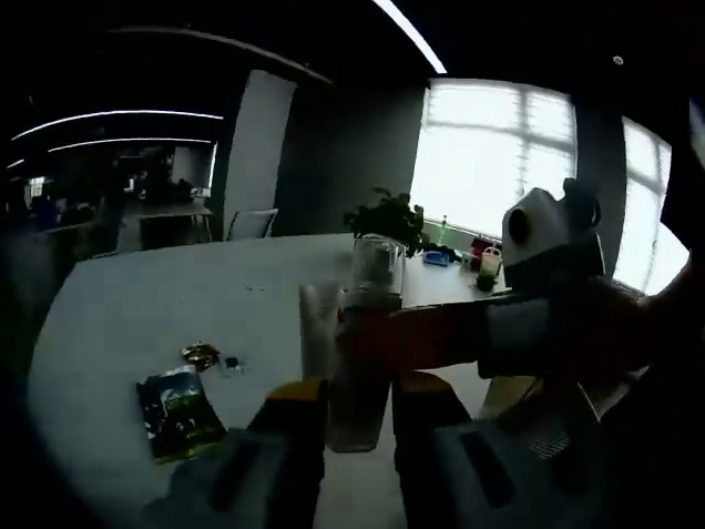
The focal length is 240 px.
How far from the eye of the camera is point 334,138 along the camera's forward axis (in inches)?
116.60

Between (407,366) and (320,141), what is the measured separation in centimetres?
355.2

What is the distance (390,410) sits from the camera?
29.8cm

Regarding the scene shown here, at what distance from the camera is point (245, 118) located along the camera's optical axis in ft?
7.251

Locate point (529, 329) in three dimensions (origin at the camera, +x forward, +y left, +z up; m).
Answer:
(0.076, -0.076, -0.028)

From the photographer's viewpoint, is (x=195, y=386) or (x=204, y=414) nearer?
(x=204, y=414)

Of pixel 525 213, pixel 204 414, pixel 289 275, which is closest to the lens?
pixel 525 213

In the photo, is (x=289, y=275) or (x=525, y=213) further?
(x=289, y=275)

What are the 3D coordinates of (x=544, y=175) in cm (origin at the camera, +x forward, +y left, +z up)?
(153.5, -181.6, 84.2)

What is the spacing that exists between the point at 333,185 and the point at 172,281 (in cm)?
277.8

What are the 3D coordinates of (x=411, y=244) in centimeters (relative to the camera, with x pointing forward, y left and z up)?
(99.5, -25.8, 8.7)

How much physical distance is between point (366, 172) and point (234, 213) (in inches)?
67.91

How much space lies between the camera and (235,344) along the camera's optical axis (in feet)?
1.270

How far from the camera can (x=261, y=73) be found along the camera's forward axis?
2054 millimetres

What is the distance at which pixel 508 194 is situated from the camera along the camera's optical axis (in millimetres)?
1842

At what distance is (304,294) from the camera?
0.255 m

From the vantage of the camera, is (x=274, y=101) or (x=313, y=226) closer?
(x=274, y=101)

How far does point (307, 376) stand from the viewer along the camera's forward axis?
29.5cm

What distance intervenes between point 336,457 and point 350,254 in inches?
38.61

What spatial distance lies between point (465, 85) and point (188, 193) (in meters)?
4.459

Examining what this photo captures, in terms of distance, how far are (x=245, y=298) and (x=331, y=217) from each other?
2.709 meters

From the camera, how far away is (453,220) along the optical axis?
2.277 metres

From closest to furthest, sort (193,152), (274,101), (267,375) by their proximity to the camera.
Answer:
1. (267,375)
2. (274,101)
3. (193,152)
